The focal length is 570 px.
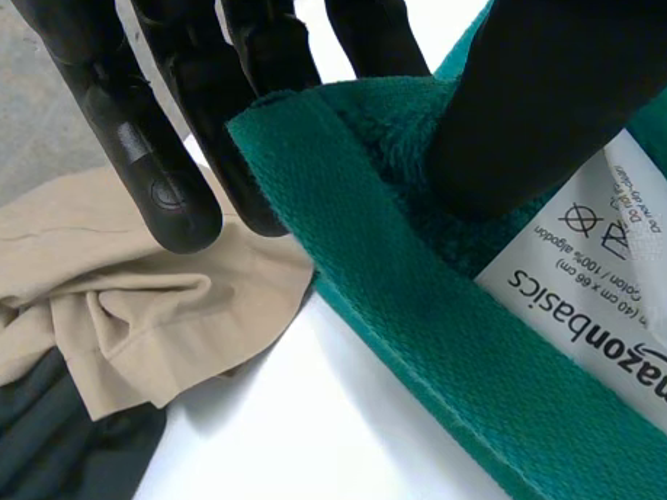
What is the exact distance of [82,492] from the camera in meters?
0.293

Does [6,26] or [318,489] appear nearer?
[318,489]

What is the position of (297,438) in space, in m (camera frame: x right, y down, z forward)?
(-0.015, 0.077, 0.236)

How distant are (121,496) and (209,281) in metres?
0.122

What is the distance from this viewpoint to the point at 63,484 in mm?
293

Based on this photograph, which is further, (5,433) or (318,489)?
(5,433)

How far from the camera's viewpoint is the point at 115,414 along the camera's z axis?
306 mm

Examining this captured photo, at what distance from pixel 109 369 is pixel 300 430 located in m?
0.103

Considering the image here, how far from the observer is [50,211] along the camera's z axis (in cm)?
33.2

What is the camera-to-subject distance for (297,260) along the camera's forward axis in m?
0.272

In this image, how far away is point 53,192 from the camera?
1.177ft

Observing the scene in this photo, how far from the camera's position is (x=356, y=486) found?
0.202 metres

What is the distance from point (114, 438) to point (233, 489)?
0.092 metres

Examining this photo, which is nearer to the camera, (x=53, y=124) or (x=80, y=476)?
(x=80, y=476)

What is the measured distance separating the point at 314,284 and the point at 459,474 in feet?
0.412

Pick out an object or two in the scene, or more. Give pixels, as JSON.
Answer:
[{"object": "white label", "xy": [643, 311]}]

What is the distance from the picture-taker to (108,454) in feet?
0.989

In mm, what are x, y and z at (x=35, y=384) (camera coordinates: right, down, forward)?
(-149, 67, 286)
